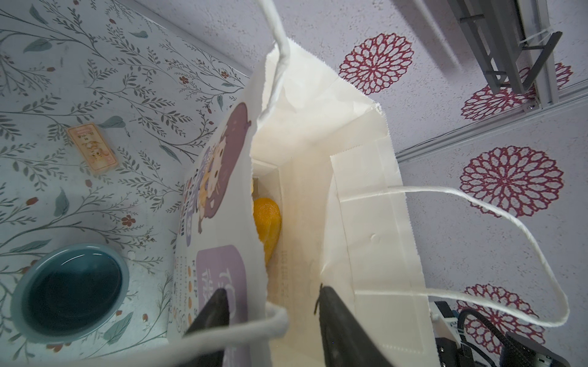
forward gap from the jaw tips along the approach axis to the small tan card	0.200 m.
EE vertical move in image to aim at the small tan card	Up.
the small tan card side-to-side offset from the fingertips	Left 0.241 m.
